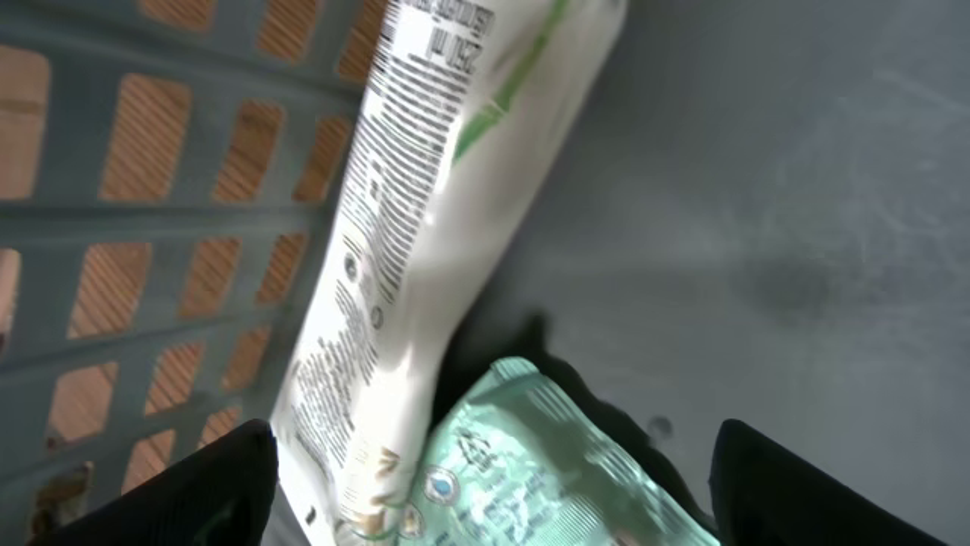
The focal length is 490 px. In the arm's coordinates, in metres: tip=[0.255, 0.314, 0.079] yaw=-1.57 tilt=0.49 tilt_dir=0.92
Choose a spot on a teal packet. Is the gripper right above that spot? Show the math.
Teal packet: at (526, 480)
Spot straight below the gripper: (557, 360)
Offset right in the image ≈ -0.002 m
Offset up in the image ≈ -0.028 m
Image right, in the arm's axes = (cos(yaw), sin(yaw)) = (cos(-1.57), sin(-1.57)) = (0.001, -1.000)
Image up, in the arm's axes = (-sin(yaw), cos(yaw)) = (1.000, 0.001)
Move = offset right × image right + offset up × image up = -0.002 × (0.001, -1.000) + (-0.028) × (1.000, 0.001) = (-0.028, 0.002) m
New position = tip + move = (0.255, 0.314) + (-0.028, 0.002) = (0.227, 0.316) m
Distance to move = √((-0.028)² + 0.002²) = 0.028 m
Lined up (within 0.02 m)? 0.028 ≥ 0.02, so no
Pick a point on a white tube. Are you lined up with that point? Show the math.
White tube: at (487, 65)
Spot straight below the gripper: (557, 360)
Offset right in the image ≈ -0.003 m
Offset up in the image ≈ 0.073 m
Image right, in the arm's axes = (cos(yaw), sin(yaw)) = (cos(-1.57), sin(-1.57)) = (0.001, -1.000)
Image up, in the arm's axes = (-sin(yaw), cos(yaw)) = (1.000, 0.001)
Move = offset right × image right + offset up × image up = -0.003 × (0.001, -1.000) + 0.073 × (1.000, 0.001) = (0.073, 0.003) m
New position = tip + move = (0.255, 0.314) + (0.073, 0.003) = (0.328, 0.317) m
Distance to move = √(0.073² + 0.003²) = 0.073 m
Lined up (within 0.02 m)? 0.073 ≥ 0.02, so no
